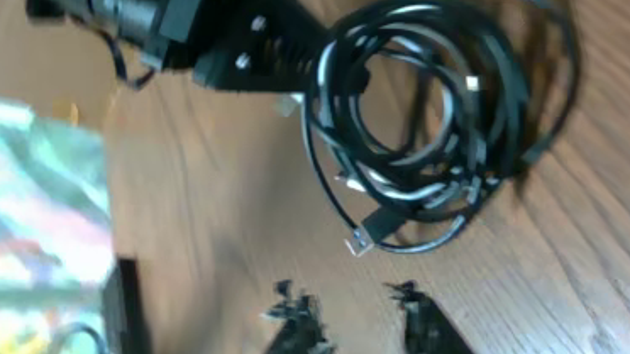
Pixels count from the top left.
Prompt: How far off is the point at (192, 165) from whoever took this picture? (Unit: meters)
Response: approx. 0.583m

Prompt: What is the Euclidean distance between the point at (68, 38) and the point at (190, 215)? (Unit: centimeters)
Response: approx. 47.6cm

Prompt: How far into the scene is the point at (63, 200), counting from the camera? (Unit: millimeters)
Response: approx. 1059mm

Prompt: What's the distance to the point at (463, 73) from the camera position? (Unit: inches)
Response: approx. 10.0in

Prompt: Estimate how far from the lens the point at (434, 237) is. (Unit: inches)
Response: approx. 11.4in

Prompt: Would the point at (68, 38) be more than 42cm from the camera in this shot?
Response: yes

